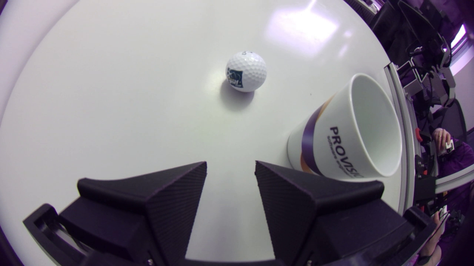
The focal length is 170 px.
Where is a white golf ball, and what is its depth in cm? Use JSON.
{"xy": [246, 68], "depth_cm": 14.9}
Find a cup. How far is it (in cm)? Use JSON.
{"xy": [344, 147], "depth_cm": 8.8}
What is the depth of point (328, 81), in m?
0.23
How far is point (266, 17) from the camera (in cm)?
25.4
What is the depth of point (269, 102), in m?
0.19
